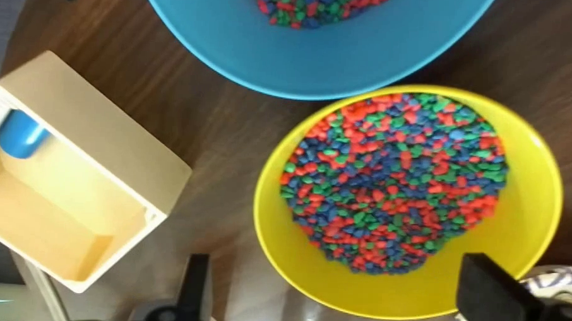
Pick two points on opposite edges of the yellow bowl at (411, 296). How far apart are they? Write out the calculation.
True size ≈ 17.5 cm
Opposite edges: (261, 244), (555, 161)
Apparent size = √((555 − 261)² + (244 − 161)²) = 305 px
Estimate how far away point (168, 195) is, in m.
0.329
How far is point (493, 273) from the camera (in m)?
0.141
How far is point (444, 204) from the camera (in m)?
0.320
